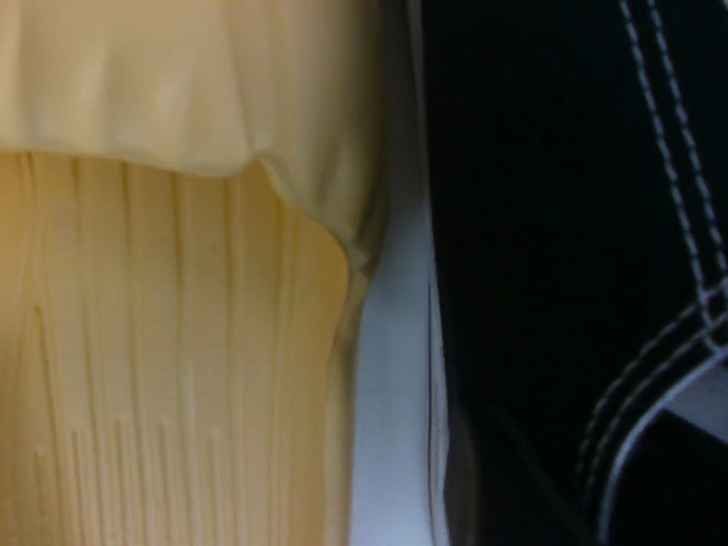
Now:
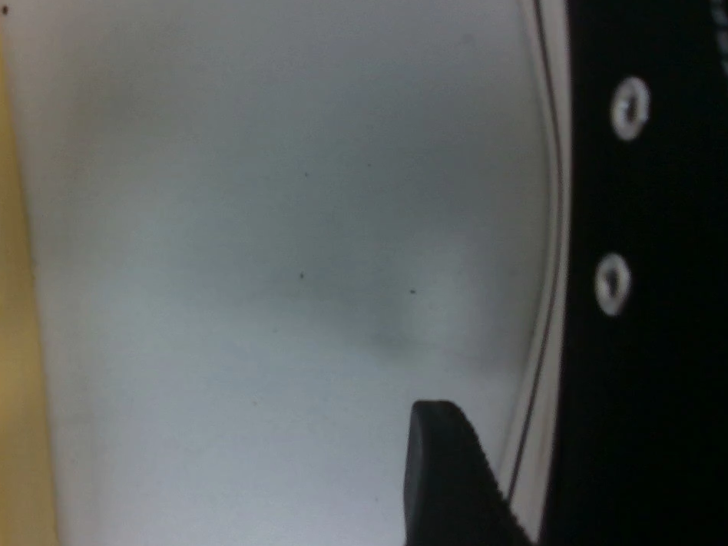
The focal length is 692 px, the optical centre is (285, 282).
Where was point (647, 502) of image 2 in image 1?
on the gripper
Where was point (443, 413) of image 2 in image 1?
on the gripper
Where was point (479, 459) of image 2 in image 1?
on the gripper
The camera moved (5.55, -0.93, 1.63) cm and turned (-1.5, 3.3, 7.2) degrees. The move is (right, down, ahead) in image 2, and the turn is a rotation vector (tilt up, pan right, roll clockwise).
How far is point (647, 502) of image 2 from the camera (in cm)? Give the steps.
In image 1: it moves with the camera, so can't triangulate
Depth ≈ 11.0 cm
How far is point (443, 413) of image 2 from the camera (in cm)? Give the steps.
In image 1: it moves with the camera, so can't triangulate
Depth ≈ 10.8 cm
